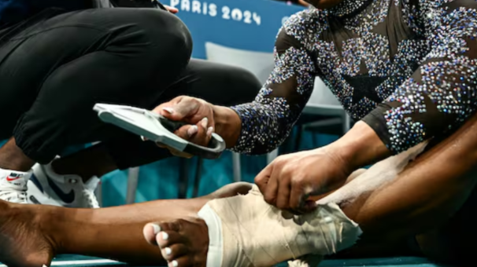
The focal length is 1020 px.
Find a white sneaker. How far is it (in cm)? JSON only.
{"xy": [63, 188], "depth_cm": 242.1}
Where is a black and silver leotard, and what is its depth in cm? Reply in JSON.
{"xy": [384, 58], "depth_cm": 215.1}
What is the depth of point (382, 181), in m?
1.914
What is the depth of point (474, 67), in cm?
192.5
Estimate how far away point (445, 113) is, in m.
1.892
